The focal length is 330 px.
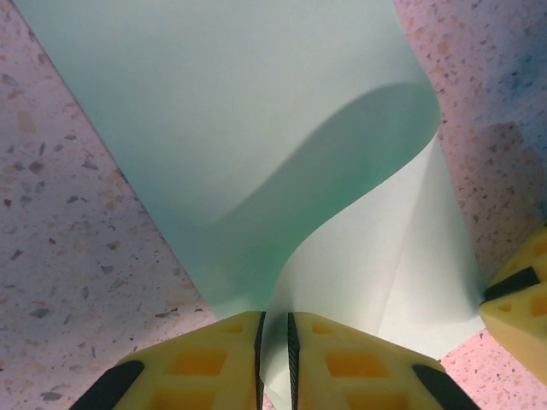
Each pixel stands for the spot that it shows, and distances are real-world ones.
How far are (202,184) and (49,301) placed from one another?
5.4 cm

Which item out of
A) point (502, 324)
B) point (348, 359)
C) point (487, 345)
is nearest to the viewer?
point (348, 359)

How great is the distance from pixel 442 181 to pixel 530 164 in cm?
4.2

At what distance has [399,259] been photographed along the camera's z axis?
0.398 ft

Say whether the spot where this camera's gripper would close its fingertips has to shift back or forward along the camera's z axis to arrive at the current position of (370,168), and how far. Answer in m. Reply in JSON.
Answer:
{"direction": "forward", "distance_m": 0.018}

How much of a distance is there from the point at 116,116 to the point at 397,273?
0.106 meters

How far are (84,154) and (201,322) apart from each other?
60 mm

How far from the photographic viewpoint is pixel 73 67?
84 millimetres

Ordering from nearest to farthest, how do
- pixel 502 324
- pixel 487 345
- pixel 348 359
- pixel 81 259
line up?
pixel 348 359 → pixel 81 259 → pixel 502 324 → pixel 487 345

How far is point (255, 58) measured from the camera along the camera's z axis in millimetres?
95

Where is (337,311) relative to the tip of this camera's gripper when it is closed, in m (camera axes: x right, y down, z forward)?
(0.021, 0.004, 0.025)

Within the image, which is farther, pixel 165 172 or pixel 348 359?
pixel 165 172

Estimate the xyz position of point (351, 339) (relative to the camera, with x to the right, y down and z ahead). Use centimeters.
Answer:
(1.7, 2.9, 7.1)

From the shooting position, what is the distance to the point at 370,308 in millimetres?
122

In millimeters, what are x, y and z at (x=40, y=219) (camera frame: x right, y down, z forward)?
(-62, 4, 88)

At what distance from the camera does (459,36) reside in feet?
0.364

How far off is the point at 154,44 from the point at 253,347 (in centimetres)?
7.9

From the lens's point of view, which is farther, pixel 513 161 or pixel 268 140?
pixel 513 161

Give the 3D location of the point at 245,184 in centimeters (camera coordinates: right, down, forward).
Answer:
(-0.8, -0.6, 10.1)

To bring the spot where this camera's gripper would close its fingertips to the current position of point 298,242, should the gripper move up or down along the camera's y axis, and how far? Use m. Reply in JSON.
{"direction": "up", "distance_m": 0.022}

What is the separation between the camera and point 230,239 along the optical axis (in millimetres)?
103

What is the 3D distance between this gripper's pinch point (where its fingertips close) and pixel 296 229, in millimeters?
31

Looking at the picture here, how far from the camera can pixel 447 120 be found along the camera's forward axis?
11.6 centimetres

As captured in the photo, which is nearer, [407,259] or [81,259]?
[81,259]

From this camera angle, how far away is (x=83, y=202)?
9.0cm

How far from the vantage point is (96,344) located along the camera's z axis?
3.86 inches
